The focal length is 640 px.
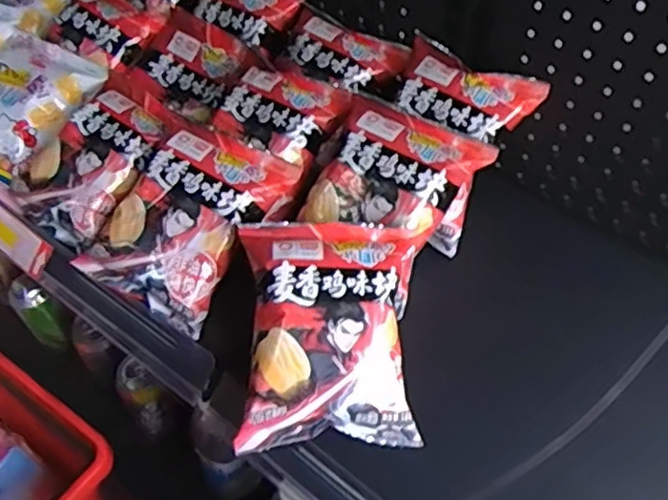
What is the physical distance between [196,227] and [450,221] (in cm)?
23.2

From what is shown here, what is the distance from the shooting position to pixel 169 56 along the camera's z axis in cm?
69.6

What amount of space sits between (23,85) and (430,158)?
0.434 m

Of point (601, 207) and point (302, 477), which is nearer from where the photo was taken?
point (302, 477)

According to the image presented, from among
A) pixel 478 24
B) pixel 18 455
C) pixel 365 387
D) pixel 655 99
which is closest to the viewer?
pixel 365 387

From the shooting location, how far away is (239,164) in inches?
21.88

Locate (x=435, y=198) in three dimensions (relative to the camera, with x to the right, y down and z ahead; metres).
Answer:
(0.085, -0.043, 0.539)

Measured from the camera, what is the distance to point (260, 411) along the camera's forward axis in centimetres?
46.1

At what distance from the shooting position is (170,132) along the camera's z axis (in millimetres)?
583

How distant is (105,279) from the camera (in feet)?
1.840

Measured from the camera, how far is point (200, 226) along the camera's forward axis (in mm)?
531

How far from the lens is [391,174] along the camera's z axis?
0.542 meters

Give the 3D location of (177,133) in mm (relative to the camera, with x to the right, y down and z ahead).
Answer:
(-144, -107, 580)

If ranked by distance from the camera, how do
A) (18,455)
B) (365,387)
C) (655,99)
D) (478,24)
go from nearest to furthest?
(365,387), (655,99), (478,24), (18,455)

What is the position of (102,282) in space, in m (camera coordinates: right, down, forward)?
(-0.209, 0.030, 0.565)

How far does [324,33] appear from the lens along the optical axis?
0.660 meters

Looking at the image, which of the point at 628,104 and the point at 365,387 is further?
the point at 628,104

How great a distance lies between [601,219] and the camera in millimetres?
623

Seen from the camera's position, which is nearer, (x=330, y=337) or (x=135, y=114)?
(x=330, y=337)

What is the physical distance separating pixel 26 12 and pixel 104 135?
0.814 feet

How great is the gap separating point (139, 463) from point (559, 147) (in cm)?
75.0

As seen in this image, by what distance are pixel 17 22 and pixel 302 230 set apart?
0.468m

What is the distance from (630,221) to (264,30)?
0.416m
